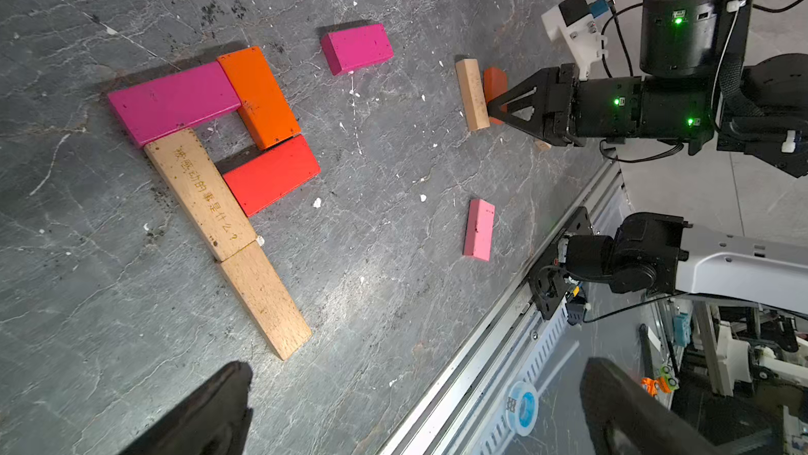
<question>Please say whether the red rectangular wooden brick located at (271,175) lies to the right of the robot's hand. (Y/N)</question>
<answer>N</answer>
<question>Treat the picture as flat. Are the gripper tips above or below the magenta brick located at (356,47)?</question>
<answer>below</answer>
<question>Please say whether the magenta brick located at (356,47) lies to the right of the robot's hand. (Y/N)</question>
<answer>N</answer>
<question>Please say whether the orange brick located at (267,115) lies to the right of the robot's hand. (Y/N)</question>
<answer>N</answer>
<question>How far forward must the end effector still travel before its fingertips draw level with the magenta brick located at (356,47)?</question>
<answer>23.9 centimeters</answer>
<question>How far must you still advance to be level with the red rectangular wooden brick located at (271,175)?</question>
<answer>14.4 centimeters</answer>
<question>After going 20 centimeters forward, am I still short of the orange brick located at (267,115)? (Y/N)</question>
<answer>N</answer>
